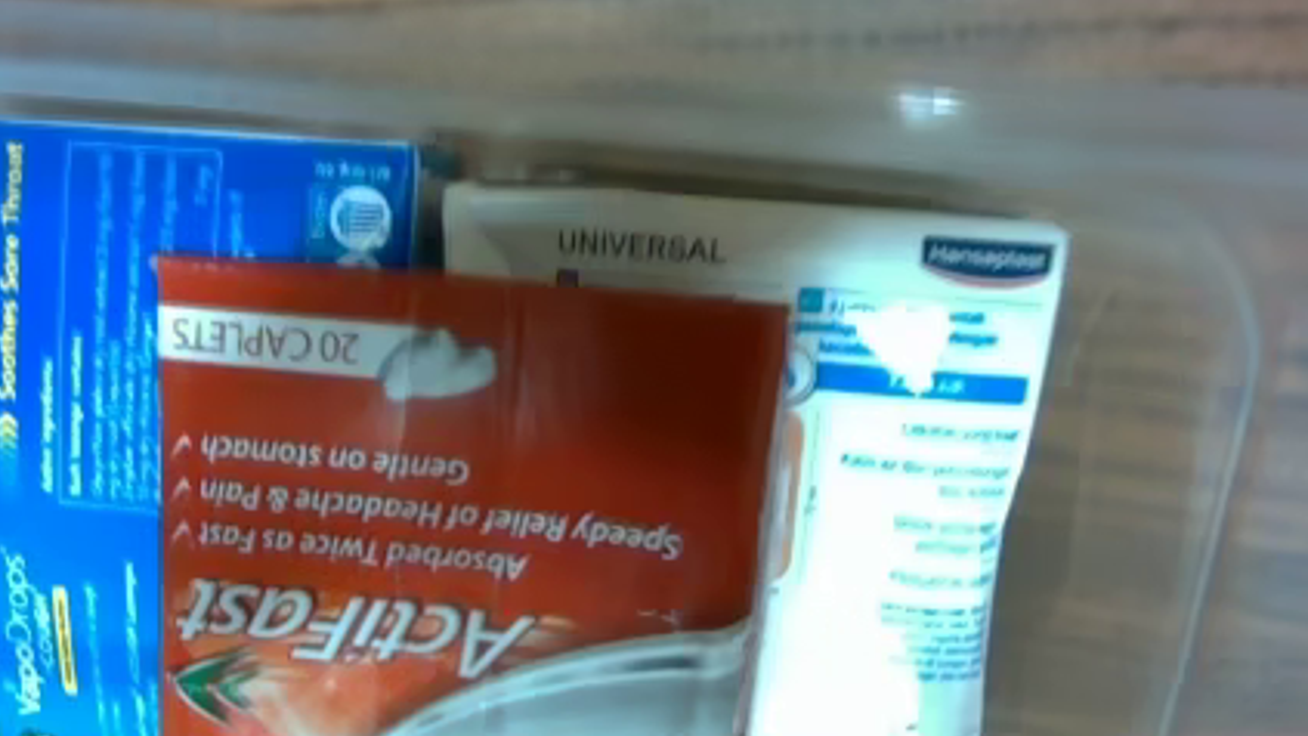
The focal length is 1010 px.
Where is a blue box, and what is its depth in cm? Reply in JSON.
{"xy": [44, 205], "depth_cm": 14.1}
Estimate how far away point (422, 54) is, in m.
0.168
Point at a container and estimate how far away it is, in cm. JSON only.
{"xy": [1281, 589], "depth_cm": 17.6}
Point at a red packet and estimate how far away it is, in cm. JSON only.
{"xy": [471, 449], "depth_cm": 10.6}
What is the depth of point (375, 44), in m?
0.168
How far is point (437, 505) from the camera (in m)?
0.107
